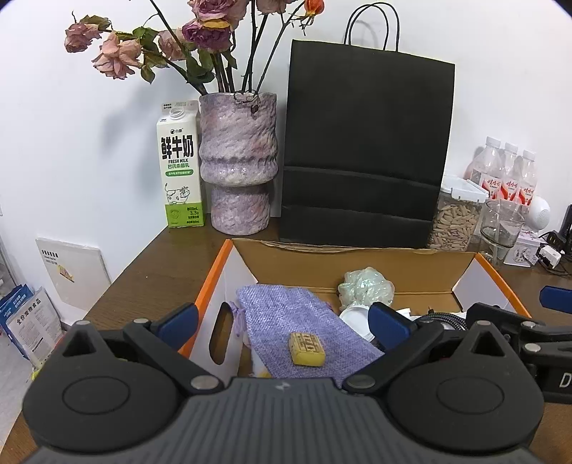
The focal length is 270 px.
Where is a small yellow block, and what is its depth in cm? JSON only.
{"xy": [307, 349], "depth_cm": 17.7}
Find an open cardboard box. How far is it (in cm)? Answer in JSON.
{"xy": [358, 255], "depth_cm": 30.7}
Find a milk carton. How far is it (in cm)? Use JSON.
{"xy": [181, 168], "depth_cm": 43.8}
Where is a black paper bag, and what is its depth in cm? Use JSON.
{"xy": [365, 154], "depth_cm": 37.9}
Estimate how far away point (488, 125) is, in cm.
40.1
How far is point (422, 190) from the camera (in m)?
0.383
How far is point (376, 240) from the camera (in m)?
0.435
